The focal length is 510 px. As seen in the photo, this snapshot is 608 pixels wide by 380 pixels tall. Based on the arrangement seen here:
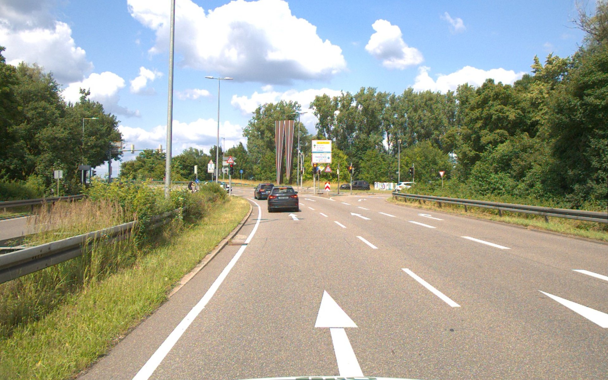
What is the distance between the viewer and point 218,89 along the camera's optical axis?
44.1m

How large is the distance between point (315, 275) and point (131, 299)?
3.39 metres

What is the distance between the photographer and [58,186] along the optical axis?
40479 millimetres

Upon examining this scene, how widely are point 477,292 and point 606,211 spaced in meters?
11.5

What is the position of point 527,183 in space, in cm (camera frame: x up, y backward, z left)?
(16, -2679, -1145)

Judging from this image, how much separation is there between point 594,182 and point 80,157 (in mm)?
49280

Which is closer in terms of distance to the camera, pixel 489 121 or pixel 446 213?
pixel 446 213

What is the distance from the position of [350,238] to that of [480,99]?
117 ft

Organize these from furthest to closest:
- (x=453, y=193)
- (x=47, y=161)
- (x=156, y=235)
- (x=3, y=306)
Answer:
(x=47, y=161) > (x=453, y=193) > (x=156, y=235) > (x=3, y=306)

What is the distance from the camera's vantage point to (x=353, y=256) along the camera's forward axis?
11181 mm

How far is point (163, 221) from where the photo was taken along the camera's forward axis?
40.4 ft

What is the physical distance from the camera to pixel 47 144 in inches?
1622

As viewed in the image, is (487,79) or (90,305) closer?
(90,305)

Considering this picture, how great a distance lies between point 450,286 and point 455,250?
4.49 m

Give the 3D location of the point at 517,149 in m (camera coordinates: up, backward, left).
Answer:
(2.10, -30.05, -12.25)

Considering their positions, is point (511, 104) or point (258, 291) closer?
point (258, 291)

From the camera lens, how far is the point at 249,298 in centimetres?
698

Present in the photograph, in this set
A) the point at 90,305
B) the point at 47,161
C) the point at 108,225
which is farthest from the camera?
the point at 47,161

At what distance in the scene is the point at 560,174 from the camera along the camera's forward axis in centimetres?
2472

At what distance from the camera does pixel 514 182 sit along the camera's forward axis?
93.7 feet

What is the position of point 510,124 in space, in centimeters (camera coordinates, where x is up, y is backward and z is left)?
(548, -4706, -1853)

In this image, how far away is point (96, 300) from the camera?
633 centimetres

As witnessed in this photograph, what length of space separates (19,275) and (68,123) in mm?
44057
